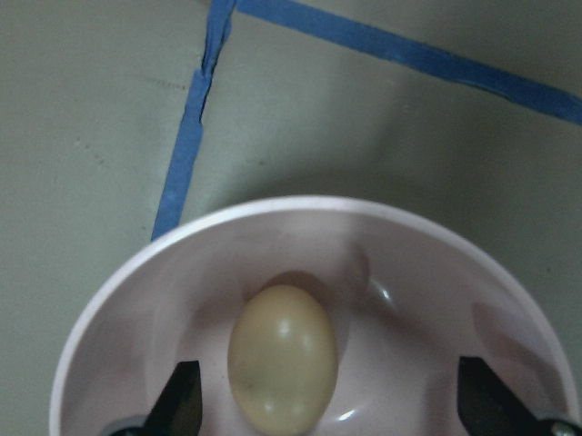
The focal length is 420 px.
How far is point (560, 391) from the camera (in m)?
0.114
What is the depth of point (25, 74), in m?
0.168
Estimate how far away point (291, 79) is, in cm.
16.6
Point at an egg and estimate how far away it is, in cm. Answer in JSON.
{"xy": [282, 347], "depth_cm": 15.1}
